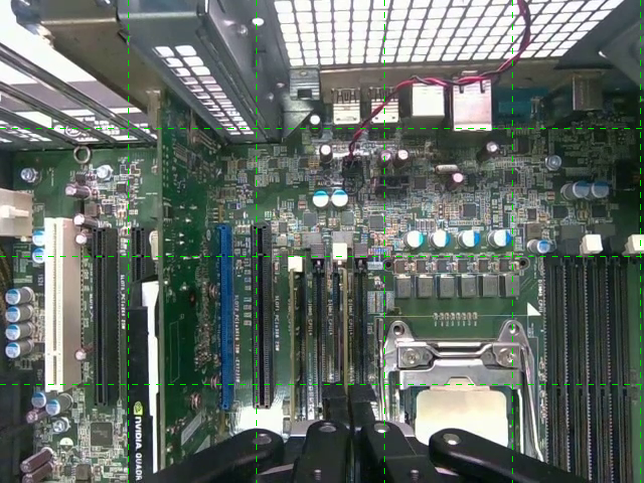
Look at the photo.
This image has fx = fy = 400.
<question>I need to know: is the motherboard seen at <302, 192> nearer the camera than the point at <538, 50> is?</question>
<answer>no</answer>
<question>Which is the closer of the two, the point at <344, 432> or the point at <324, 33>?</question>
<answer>The point at <344, 432> is closer to the camera.</answer>
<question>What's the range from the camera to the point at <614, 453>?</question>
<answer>About 19.0 centimeters.</answer>
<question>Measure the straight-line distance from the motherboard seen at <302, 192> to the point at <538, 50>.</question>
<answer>It's about 11.8 centimeters.</answer>
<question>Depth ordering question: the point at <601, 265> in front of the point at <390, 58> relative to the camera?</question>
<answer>no</answer>
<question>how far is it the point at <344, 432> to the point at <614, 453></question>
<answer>~16.6 centimeters</answer>
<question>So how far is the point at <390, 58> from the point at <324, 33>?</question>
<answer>About 3.4 centimeters, straight-line.</answer>
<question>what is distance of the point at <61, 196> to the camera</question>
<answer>Roughly 21.0 centimeters from the viewpoint.</answer>
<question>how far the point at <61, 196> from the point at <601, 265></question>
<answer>Around 27.5 centimeters, point to point.</answer>
